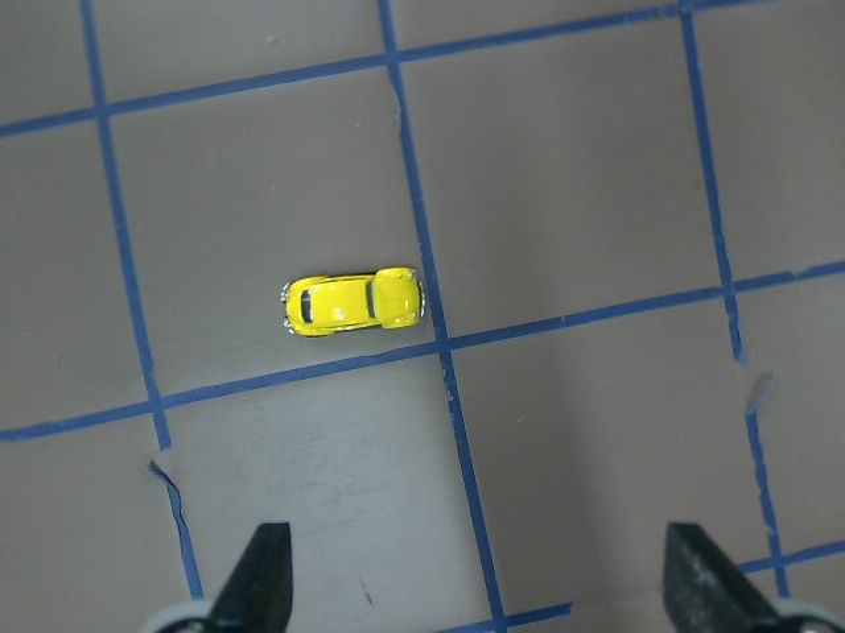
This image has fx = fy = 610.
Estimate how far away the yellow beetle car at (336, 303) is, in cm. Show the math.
Physical size ≈ 10.5 cm
Opposite edges: (285, 309), (424, 294)
Size in the image = sqrt((424 - 285)^2 + (309 - 294)^2) = 140 px
Distance = focal length * physical size / size in the image = 610 * 10.5 / 140 = 45.8 cm
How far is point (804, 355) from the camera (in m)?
0.491
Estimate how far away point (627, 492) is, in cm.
49.1
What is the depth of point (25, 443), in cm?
47.0
